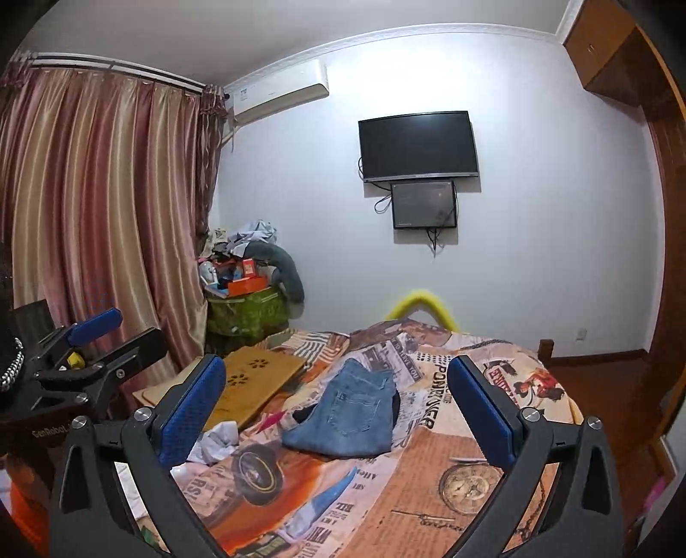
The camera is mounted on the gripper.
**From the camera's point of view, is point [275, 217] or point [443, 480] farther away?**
point [275, 217]

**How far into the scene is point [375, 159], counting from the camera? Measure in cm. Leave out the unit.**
150.9

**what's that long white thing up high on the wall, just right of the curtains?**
it's a wall-mounted air conditioner.

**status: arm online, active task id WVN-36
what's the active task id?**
the active task id is WVN-36.

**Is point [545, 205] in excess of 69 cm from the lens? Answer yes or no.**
Yes.

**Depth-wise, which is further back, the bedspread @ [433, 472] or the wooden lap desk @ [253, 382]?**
wooden lap desk

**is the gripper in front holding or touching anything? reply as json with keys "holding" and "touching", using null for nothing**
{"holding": null, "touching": null}

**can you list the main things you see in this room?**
there's a bed with a printed bedspread, some folded denim, a tan board with dark cutouts, striped curtains, an air conditioner, two screens on the wall, a pile of clothes and stuff, and some wooden furniture.

